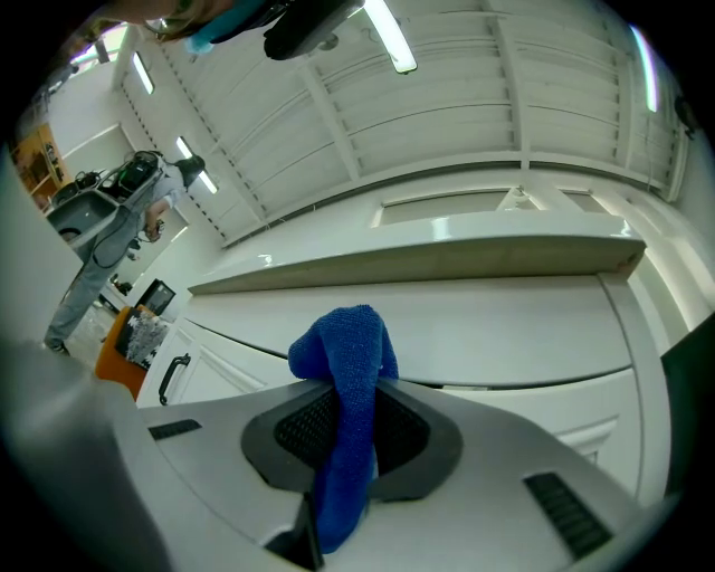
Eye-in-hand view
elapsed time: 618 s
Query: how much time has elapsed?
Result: 618 s
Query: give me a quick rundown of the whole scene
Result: Fisheye wrist view with a blue cloth held in the gripper, in front of white cabinets. The room has a white beamed ceiling with bright strip lights. On the left, a person in grey trousers stands near an orange chair.
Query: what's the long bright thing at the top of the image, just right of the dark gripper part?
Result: a ceiling light
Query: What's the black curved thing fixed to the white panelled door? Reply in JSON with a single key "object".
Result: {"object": "handle"}
Query: How far apart are point [460, 207] and the blue cloth at pixel [343, 419] in real space, point to point (inches)? Just the number.
Result: 70.2
Query: How much more distant from the viewpoint is point [279, 181] than point [283, 317] (inches)? Just the number.
Result: 79.5
Query: Which of the two, the blue cloth at pixel [343, 419] or point [308, 362], is further from the camera?
Result: point [308, 362]
Query: 10 inches: is point [304, 331] farther than that from the camera? Reply YES or NO.
Result: NO
